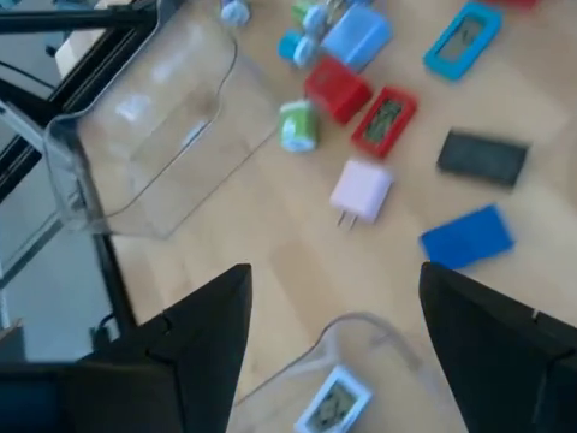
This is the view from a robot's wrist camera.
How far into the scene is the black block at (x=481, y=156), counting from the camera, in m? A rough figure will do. 0.30 m
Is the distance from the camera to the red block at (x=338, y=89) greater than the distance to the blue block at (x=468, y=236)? yes
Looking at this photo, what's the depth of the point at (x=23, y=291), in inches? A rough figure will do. 80 in
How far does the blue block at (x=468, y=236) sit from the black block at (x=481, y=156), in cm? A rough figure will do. 7 cm
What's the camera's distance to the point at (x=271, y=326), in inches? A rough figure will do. 15 in
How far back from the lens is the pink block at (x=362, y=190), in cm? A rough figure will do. 34 cm
